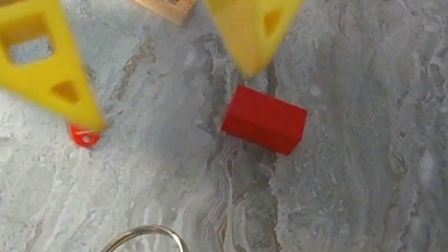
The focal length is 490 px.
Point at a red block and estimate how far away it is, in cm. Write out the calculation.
Location: (264, 117)
Opposite edges: (227, 106), (302, 134)
Span in the image = √((302 - 227)² + (134 - 106)²) = 80 px
Actual span ≈ 6.1 cm
Distance from the camera = focal length · actual span / span in the image = 490 · 6.1 / 80 = 37.4 cm
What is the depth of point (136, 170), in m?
0.370
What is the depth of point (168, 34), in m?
0.444
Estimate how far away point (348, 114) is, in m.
0.435
